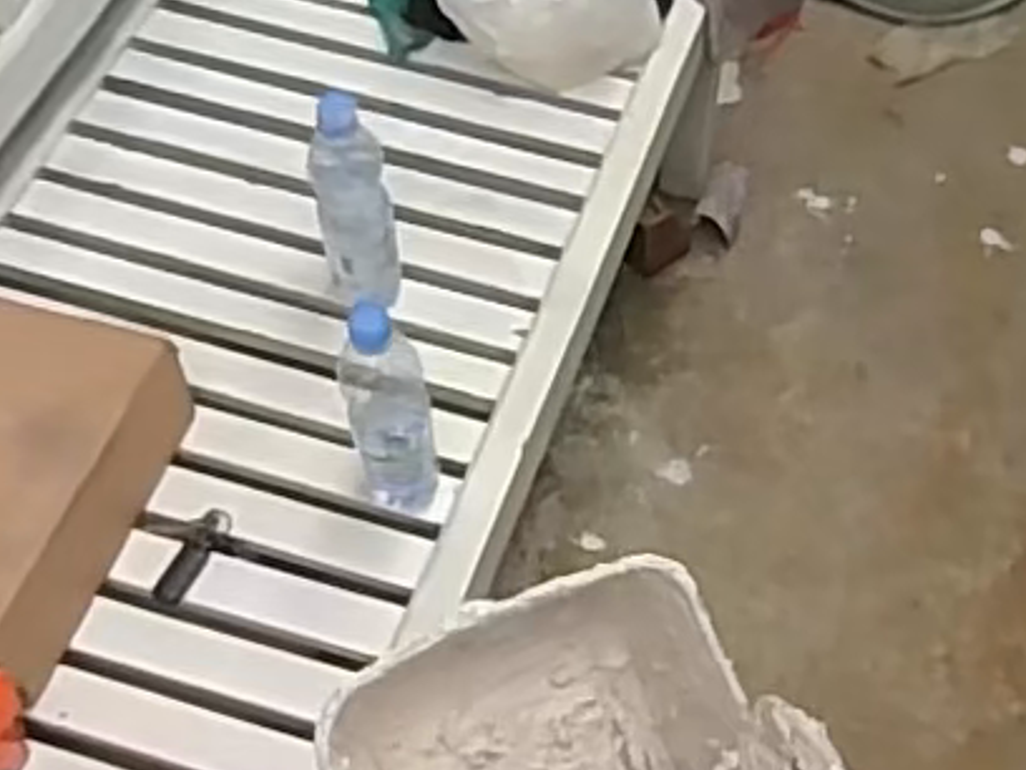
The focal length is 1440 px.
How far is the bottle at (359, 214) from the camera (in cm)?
129.5
